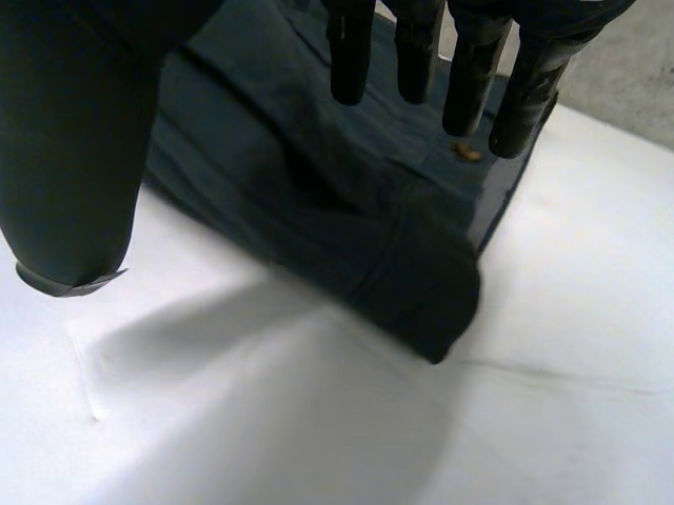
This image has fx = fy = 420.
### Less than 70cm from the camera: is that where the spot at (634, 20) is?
Yes

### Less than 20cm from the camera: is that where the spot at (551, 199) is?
No

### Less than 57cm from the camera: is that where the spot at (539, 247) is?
Yes

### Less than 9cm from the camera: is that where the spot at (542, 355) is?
No

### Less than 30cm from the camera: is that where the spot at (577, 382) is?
Yes

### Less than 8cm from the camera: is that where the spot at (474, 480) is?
No

